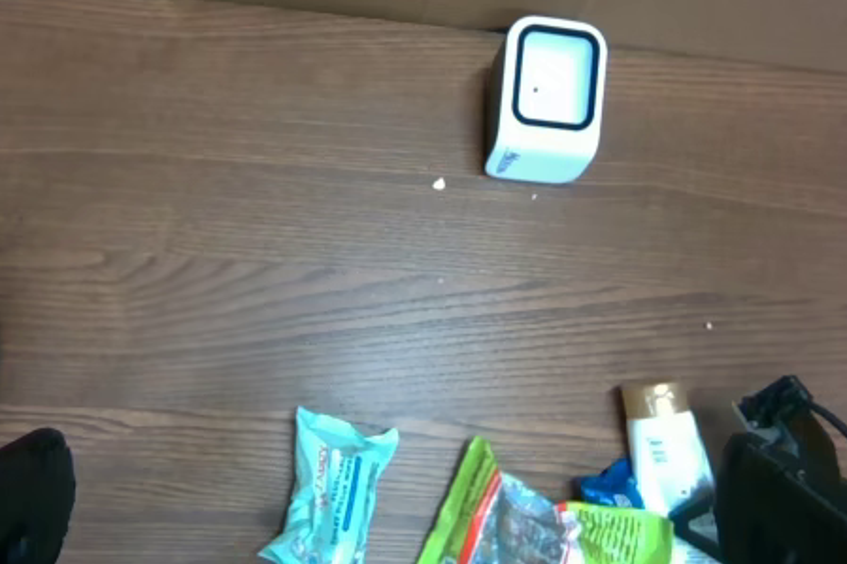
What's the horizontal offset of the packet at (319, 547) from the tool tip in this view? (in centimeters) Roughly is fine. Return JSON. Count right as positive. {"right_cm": -5}
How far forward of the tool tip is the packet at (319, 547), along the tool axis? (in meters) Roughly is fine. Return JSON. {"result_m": 0.22}
